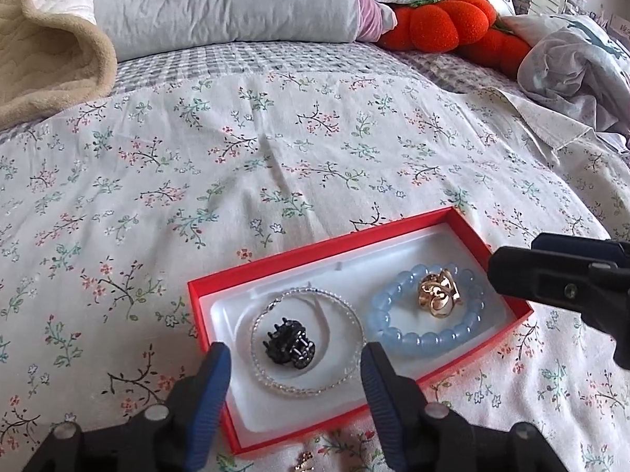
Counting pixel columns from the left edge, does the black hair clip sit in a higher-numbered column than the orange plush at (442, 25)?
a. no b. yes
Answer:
a. no
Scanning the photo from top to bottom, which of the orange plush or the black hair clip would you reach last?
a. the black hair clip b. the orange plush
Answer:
a. the black hair clip
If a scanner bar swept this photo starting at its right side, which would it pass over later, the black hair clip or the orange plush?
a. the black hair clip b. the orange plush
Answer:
a. the black hair clip
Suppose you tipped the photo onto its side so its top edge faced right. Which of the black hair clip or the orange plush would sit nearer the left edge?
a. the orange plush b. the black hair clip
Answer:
b. the black hair clip
